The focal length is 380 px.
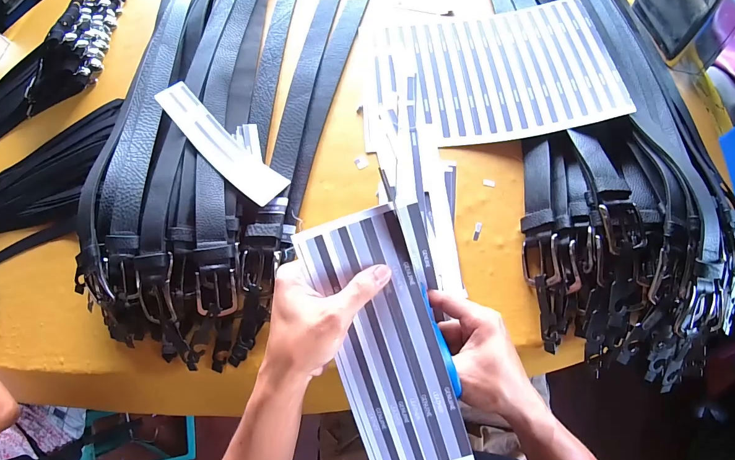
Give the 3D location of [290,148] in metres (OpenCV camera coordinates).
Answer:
(-0.094, -0.102, 0.460)

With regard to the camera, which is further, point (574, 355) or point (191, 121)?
point (191, 121)

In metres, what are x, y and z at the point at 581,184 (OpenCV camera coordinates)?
(0.240, -0.058, 0.384)

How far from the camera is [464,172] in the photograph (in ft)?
1.401

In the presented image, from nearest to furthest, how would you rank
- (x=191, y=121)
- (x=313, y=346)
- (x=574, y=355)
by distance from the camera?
(x=313, y=346) < (x=574, y=355) < (x=191, y=121)

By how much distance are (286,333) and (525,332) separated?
252mm

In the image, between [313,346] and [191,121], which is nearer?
[313,346]

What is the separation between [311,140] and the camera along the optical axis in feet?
1.525

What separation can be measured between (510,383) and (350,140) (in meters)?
0.327

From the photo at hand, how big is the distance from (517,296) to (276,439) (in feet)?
0.914

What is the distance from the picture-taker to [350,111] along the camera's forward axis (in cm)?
47.0

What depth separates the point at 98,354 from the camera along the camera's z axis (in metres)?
0.423

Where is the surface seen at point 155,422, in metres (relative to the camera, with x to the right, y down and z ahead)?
(-0.821, 0.707, 1.158)

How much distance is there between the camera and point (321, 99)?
478mm

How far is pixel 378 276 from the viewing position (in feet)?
0.928

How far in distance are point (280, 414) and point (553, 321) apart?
0.923 feet

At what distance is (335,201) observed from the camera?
43.6cm

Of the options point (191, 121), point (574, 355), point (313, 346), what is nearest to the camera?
point (313, 346)

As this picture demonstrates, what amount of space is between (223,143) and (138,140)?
12.4cm

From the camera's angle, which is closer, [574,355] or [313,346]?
[313,346]

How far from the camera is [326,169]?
45.2cm

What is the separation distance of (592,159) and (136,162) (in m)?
0.528

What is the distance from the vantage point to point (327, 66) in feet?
1.616
